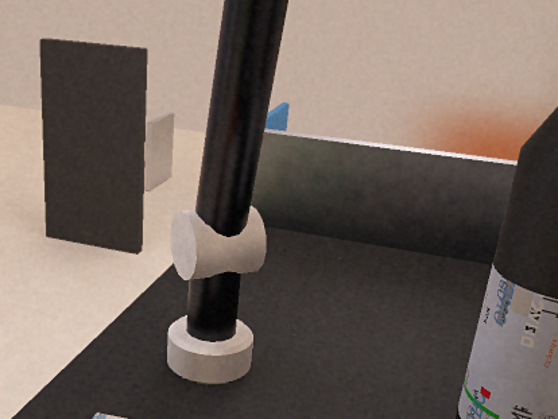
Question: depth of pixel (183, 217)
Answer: 58.4 cm

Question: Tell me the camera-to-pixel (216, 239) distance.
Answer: 57.5 cm

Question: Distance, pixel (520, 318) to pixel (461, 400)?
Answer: 9.2 cm

